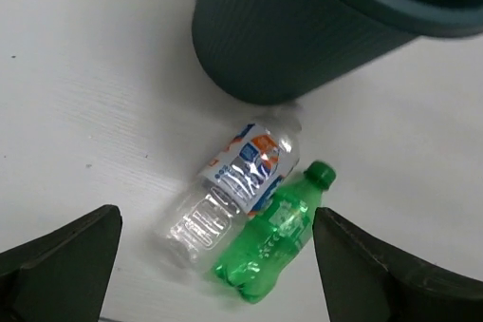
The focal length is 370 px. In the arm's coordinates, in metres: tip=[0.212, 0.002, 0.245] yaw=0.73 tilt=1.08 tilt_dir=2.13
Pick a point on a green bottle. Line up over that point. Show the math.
Green bottle: at (276, 235)
Going straight down, the gripper lands at: (152, 227)
Offset right in the image ~ 0.107 m
Offset up in the image ~ -0.008 m
Image right, in the arm's axes = (cos(yaw), sin(yaw)) = (cos(0.73), sin(0.73)) = (0.745, 0.667)
Image up, in the arm's axes = (-sin(yaw), cos(yaw)) = (-0.667, 0.745)
Move = offset right * image right + offset up * image up = 0.107 * (0.745, 0.667) + (-0.008) * (-0.667, 0.745) = (0.085, 0.065) m
Goal = tip + move = (0.212, 0.002) + (0.085, 0.065) = (0.297, 0.067) m
Length of the move = sqrt(0.085**2 + 0.065**2) = 0.107 m
Lined up before the move (within 0.02 m)? 0.107 >= 0.02, so no
